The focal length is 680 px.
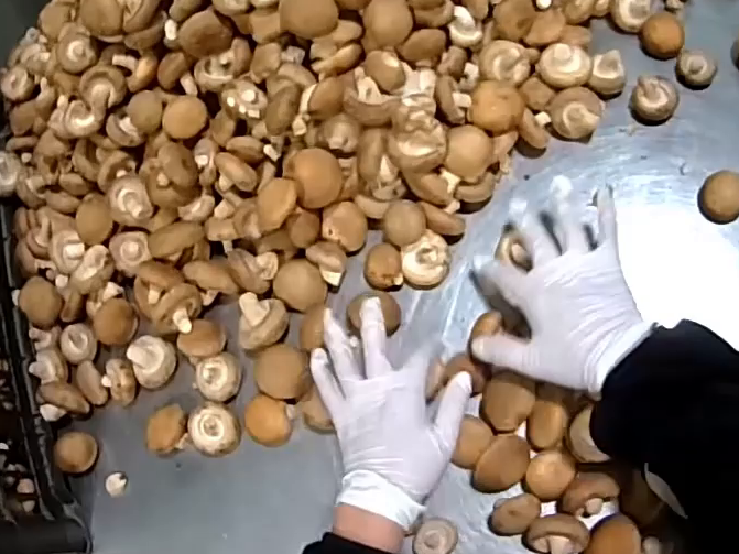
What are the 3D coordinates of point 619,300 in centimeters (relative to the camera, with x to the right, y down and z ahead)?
(16.8, 1.7, 43.4)

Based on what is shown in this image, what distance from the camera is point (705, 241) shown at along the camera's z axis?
19.76 inches

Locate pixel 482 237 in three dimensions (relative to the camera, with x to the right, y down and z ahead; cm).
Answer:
(9.3, -3.3, 55.6)

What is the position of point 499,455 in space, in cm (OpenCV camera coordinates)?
(9.2, 12.7, 46.3)

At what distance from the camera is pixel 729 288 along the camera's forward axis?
19.22 inches

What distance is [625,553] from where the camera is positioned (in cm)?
41.4

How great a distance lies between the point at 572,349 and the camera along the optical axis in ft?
1.36

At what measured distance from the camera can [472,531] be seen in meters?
0.49

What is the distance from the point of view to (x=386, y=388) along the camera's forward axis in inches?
19.02

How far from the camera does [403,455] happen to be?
1.486ft

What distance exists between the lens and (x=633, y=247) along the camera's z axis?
1.707 ft

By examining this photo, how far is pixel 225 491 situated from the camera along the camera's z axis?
0.55 meters
